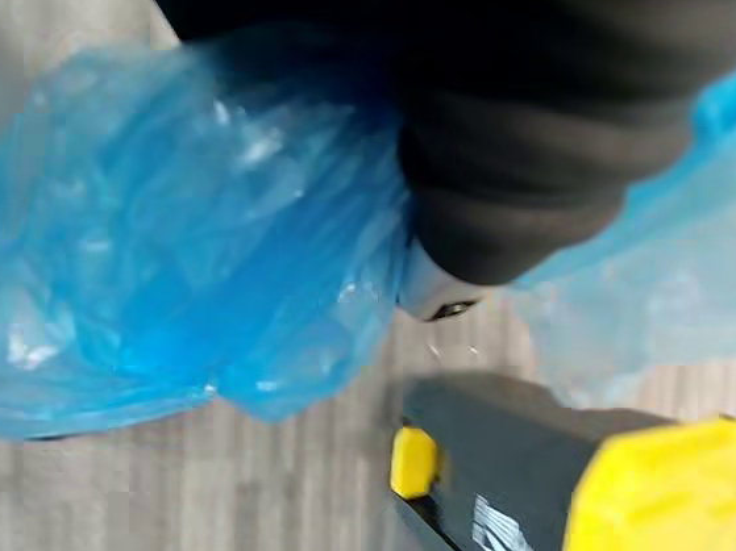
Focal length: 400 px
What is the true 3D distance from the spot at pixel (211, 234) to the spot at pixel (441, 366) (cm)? As the crow flies, the spot at pixel (211, 234) to the spot at pixel (441, 366) is 74.9 cm.
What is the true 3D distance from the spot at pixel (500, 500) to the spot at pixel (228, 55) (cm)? As the crow flies, the spot at pixel (500, 500) to the spot at pixel (228, 55) is 58.0 cm.
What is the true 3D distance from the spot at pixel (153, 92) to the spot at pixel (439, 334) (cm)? As the crow flies, the spot at pixel (153, 92) to the spot at pixel (439, 334) is 73.9 cm.
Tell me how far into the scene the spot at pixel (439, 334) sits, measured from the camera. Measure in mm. The distance from the camera to the spot at pixel (439, 334) is 790 mm.
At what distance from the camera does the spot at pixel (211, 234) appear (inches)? The camera sees the spot at pixel (211, 234) at a depth of 3.7 in.
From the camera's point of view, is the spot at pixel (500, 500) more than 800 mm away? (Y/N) N
